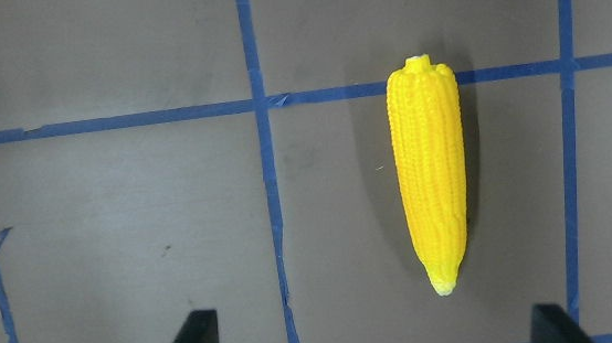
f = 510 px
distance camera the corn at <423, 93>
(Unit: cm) Estimated at 34.8 cm.
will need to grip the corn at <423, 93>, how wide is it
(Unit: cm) Looks like 4.8 cm.
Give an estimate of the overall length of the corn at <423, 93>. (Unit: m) It measures roughly 0.186 m.
